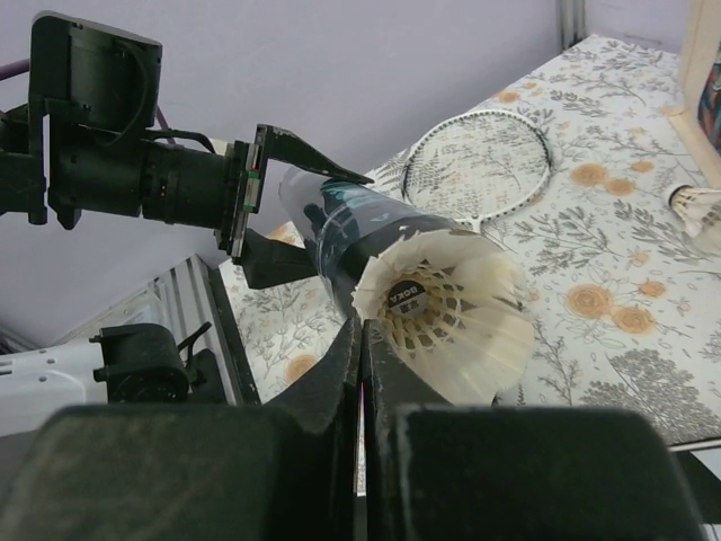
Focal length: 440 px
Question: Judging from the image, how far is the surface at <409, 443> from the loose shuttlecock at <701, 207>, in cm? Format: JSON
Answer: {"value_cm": 46}

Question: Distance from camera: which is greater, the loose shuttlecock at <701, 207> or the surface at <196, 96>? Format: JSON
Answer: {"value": "surface at <196, 96>"}

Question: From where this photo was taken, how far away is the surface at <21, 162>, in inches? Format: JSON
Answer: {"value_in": 10}

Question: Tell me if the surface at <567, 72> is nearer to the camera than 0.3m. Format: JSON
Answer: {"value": false}

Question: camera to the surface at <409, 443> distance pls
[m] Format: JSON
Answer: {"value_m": 0.03}

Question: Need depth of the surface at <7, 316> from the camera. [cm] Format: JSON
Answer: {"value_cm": 64}

